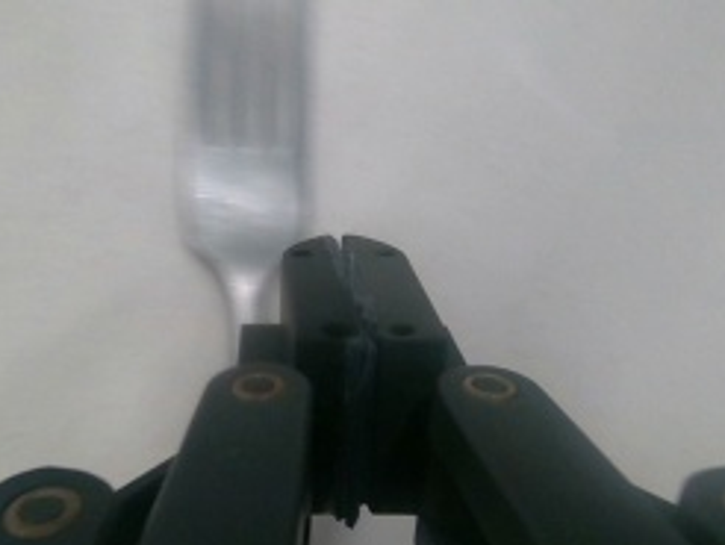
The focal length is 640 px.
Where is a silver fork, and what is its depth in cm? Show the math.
Pixel: (249, 163)
Edges: (184, 163), (305, 163)
Apparent size = 305 - 184 = 121 px
Actual size ≈ 2.3 cm
Depth = focal length * actual size / apparent size = 640 * 2.3 / 121 = 12.2 cm
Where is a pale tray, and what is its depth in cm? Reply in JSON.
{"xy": [614, 178], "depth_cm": 13.4}
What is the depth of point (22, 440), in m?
0.114
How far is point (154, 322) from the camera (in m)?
0.118
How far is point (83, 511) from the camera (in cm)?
6.3
